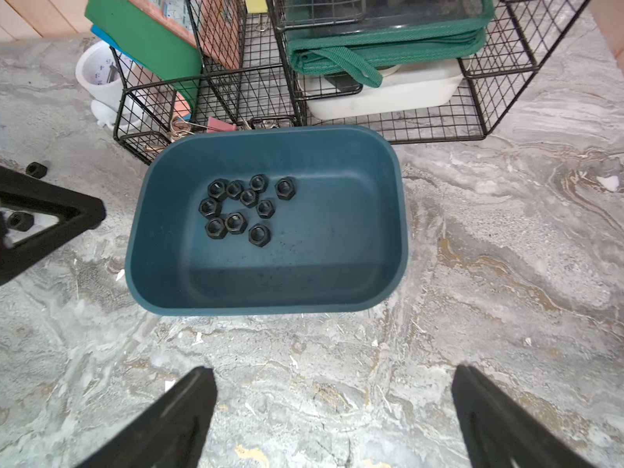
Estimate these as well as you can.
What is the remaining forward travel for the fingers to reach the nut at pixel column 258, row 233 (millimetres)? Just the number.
200
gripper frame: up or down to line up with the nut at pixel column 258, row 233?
down
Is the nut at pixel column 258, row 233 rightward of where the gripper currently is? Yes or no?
no
